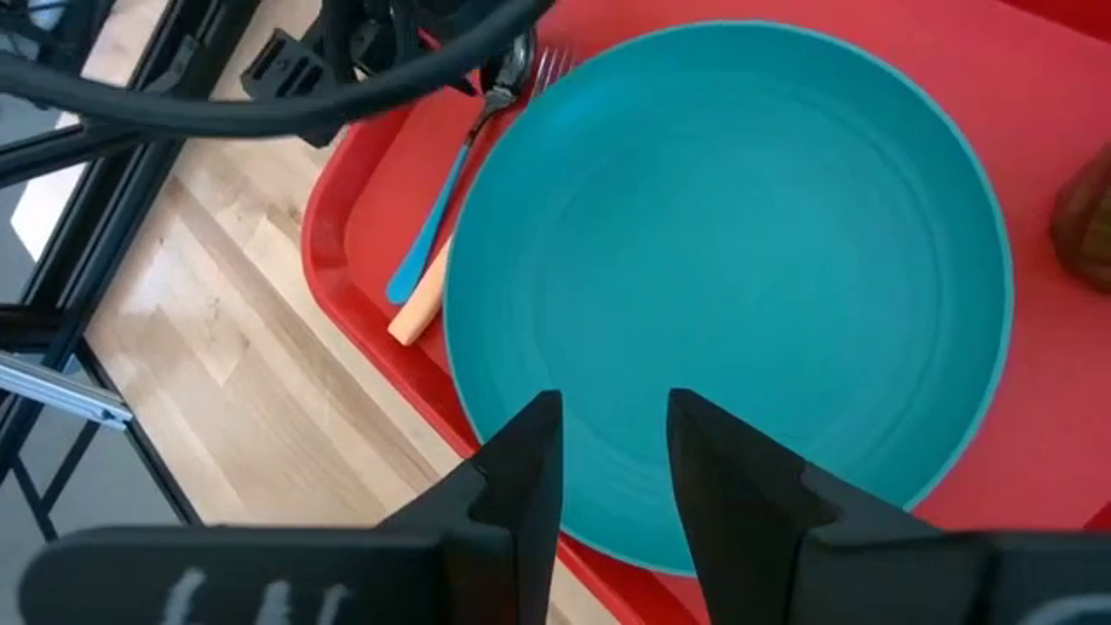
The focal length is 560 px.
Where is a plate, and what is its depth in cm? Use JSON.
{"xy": [731, 236], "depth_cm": 28.3}
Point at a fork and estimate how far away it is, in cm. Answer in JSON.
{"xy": [419, 311], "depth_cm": 35.2}
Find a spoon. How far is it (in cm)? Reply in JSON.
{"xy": [504, 77], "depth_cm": 33.4}
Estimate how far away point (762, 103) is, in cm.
27.2
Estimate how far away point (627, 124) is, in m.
0.300
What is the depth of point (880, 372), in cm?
24.5
